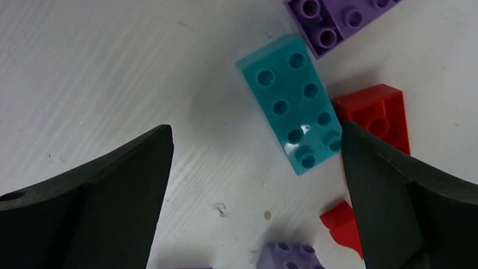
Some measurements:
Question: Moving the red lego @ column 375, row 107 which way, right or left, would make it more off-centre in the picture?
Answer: right

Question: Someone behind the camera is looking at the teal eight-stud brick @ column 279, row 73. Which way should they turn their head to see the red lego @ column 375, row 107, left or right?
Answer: right

